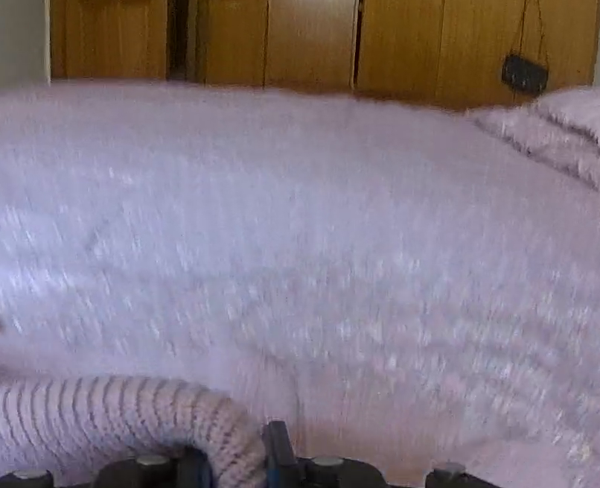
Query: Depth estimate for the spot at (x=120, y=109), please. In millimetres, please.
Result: It's roughly 1001 millimetres from the lens.
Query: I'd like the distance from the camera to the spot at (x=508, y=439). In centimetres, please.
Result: 26.8 centimetres, roughly.
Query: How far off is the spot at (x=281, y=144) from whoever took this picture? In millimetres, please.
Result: It's about 815 millimetres away.
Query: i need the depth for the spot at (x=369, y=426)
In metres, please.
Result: Depth: 0.269 metres.
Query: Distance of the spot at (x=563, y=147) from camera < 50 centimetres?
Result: No.
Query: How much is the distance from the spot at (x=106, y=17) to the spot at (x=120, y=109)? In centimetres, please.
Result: Just about 234.6 centimetres.
